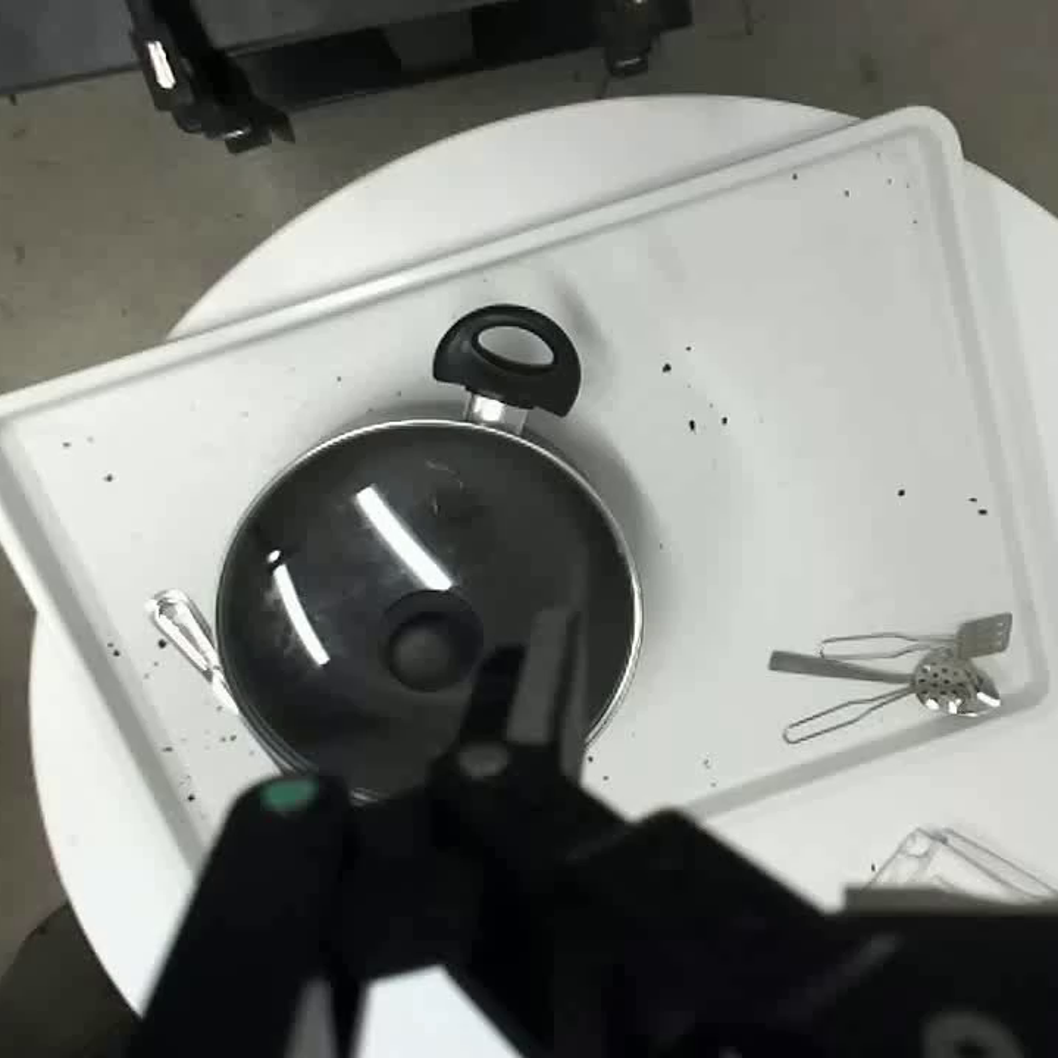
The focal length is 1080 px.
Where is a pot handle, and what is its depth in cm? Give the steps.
Position in the image: (517, 384)
Opposite edges: (447, 332), (579, 377)
Size in the image = sqrt((579 - 447)**2 + (377 - 332)**2) = 139 px
Real size ~ 8.1 cm
Distance = focal length * real size / size in the image = 1080 * 8.1 / 139 = 62.9 cm
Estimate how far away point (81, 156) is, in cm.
138.2
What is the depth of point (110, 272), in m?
1.420
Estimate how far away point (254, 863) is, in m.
0.098
